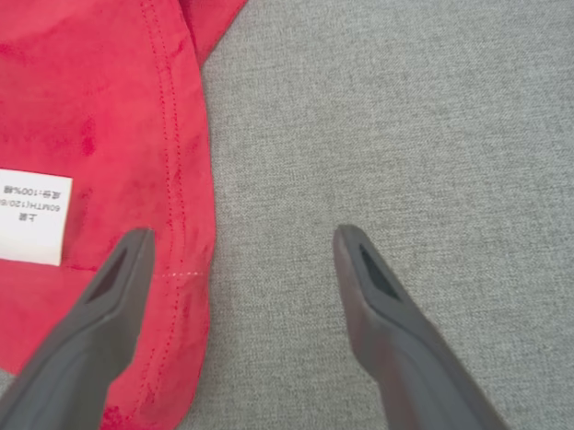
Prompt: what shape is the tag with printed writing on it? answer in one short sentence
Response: it looks roughly rectangular.

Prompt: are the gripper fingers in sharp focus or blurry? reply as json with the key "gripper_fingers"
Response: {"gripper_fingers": "blurry"}

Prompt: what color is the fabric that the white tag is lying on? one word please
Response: red

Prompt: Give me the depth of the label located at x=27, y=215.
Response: 145 mm

